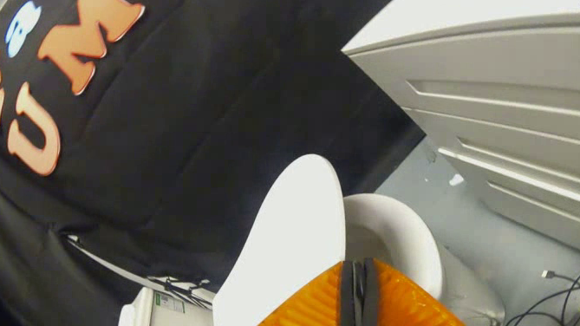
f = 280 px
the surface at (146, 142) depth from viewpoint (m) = 0.950
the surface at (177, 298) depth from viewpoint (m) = 1.316
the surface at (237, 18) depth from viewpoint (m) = 0.800
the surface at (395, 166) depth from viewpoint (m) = 1.172
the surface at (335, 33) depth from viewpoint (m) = 0.865
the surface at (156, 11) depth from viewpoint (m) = 0.738
